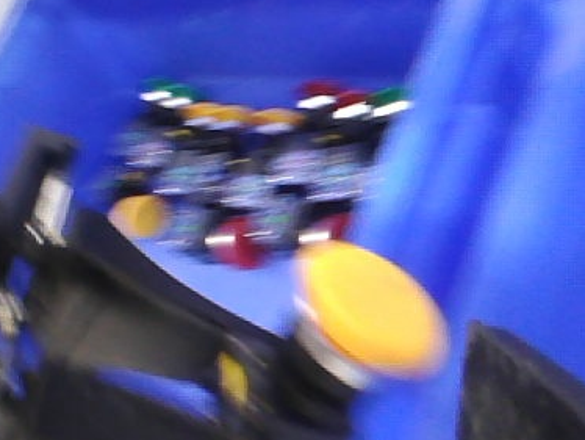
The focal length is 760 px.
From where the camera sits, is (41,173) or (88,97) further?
(88,97)

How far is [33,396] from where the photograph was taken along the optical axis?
0.582 ft

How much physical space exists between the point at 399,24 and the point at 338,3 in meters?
0.034

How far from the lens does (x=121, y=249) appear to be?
200 millimetres

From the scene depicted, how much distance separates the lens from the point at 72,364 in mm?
188

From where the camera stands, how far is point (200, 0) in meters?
0.472

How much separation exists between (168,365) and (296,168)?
0.271 metres

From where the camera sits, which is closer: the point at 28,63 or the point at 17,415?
the point at 17,415

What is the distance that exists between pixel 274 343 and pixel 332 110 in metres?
0.279

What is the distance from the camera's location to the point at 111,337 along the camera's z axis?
20.4 cm

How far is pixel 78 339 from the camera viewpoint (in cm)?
20.0

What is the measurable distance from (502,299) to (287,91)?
33.6 centimetres

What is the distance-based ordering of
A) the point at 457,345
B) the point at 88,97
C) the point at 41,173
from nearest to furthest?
the point at 41,173 < the point at 457,345 < the point at 88,97

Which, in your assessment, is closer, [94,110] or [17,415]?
[17,415]

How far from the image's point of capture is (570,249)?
218 millimetres

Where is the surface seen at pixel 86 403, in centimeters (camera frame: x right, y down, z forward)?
(-4.9, 4.4, 18.2)

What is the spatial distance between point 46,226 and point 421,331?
0.320 feet

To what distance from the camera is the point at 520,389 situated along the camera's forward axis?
3.95 inches

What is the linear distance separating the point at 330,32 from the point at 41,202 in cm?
27.6

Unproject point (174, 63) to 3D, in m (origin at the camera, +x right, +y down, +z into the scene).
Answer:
(-0.091, -0.121, 0.584)

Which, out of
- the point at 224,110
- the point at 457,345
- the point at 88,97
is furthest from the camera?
the point at 88,97

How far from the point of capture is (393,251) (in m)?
0.240

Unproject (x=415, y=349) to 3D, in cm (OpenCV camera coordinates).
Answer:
(2.7, 2.9, 17.6)
